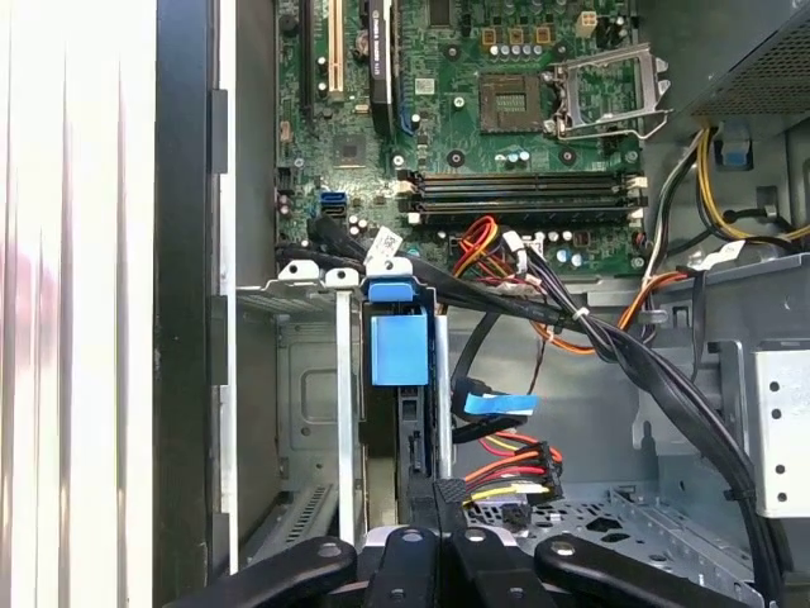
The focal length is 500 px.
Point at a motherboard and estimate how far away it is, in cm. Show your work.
Position in the image: (434, 114)
Opposite edges: (279, 132), (640, 138)
Span in pixels = sqrt((640 - 279)**2 + (138 - 132)**2) = 361 px
True span ~ 24.2 cm
Depth = focal length * true span / span in pixels = 500 * 24.2 / 361 = 33.5 cm
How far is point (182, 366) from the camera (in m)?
0.17
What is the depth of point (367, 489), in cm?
19.1
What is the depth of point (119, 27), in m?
0.36
